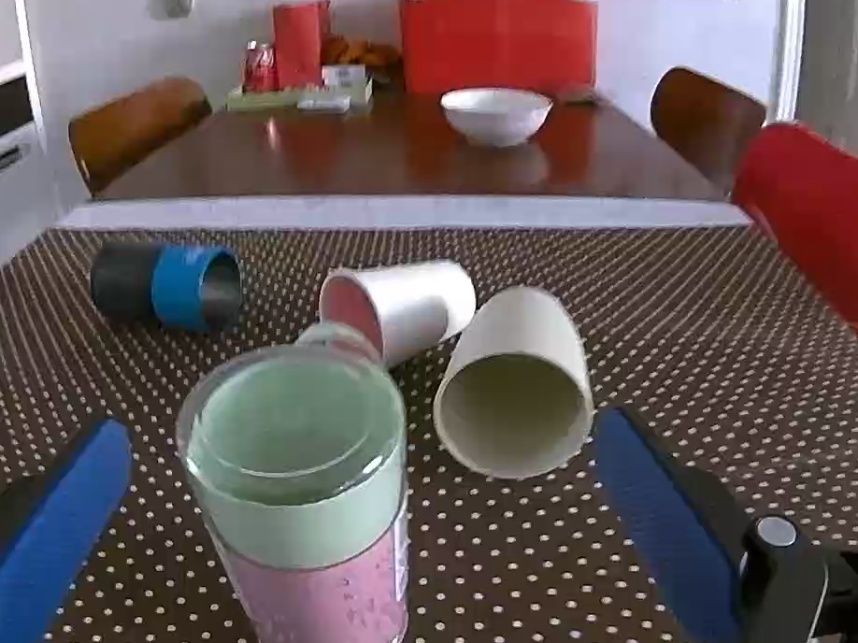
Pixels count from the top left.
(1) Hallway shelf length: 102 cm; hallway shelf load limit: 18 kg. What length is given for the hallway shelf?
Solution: The hallway shelf is given as 102 cm long.
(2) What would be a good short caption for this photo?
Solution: Cups on a polka-dot tablecloth
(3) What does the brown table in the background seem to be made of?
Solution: Polished wood
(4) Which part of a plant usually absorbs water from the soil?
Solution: The roots
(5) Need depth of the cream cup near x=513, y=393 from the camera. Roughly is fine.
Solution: Somewhere near 13 in.
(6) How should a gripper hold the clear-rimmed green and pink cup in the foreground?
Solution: Gently, by its sides
